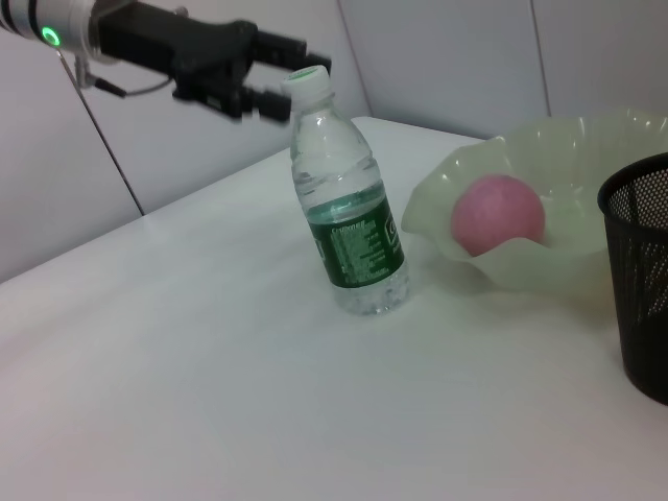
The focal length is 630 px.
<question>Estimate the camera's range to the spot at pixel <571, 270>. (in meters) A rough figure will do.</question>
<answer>0.37 m</answer>
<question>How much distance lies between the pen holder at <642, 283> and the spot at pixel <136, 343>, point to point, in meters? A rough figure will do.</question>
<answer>0.40 m</answer>
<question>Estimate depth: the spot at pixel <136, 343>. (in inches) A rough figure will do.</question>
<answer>21 in</answer>
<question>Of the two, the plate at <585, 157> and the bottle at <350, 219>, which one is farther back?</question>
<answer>the plate</answer>
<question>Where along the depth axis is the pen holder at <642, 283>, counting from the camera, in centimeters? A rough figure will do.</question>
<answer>29 cm</answer>
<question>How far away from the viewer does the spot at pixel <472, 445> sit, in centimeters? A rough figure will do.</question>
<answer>33 cm</answer>
